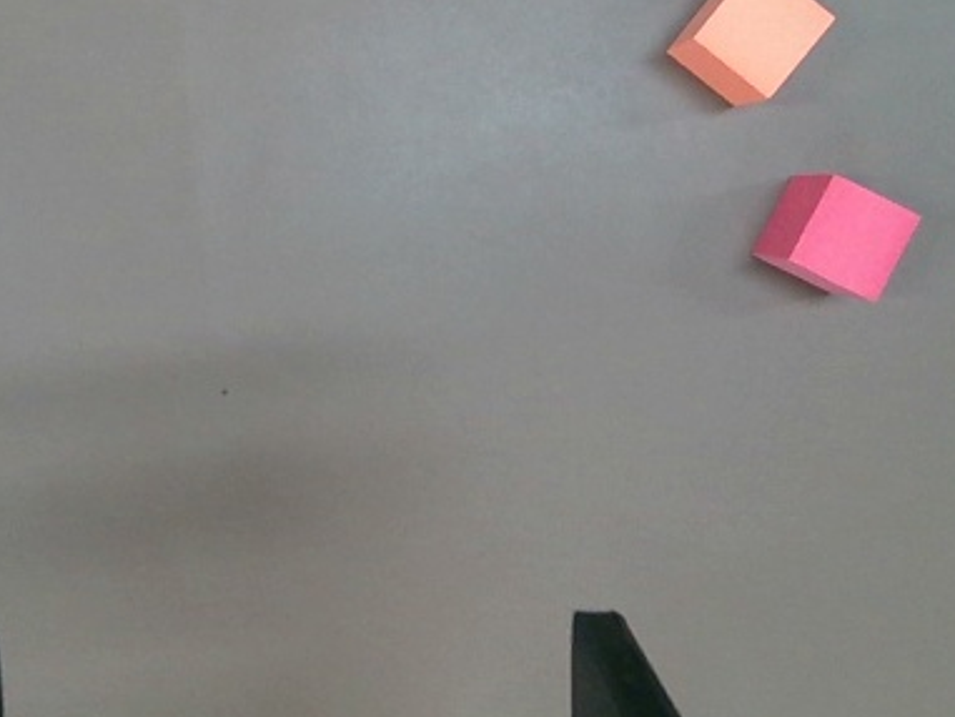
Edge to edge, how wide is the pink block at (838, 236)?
7.8 cm
